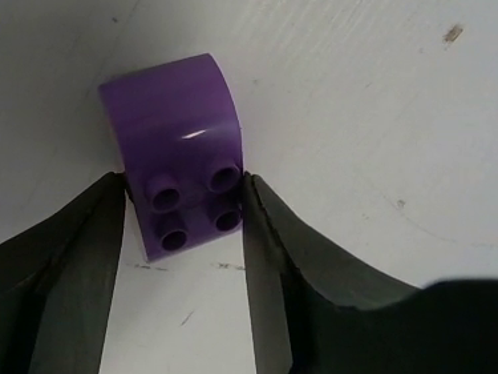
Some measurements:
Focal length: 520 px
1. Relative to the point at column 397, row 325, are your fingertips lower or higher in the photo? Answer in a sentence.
The fingertips are higher in the photo.
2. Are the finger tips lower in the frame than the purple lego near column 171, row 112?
Yes.
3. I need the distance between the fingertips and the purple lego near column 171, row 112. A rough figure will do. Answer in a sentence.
The purple lego near column 171, row 112 is located 29 millimetres from the end effector's fingertips.
